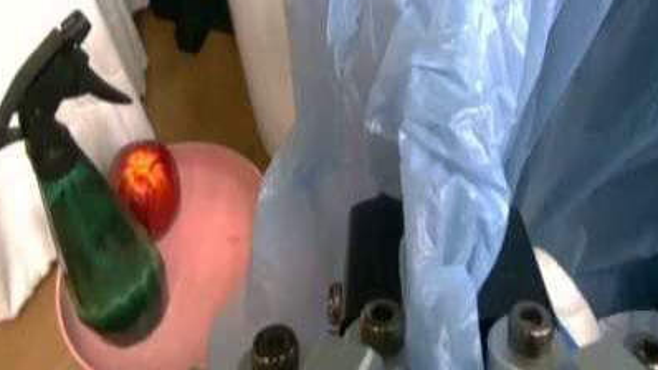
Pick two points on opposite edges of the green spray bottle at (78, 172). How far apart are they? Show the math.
True size: about 21.7 cm
Opposite edges: (23, 66), (157, 322)
Size in pixels = sqrt((157 - 23)^2 + (322 - 66)^2) = 289 px
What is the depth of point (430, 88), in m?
0.10
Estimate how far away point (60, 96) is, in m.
0.37
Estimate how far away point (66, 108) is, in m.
0.47
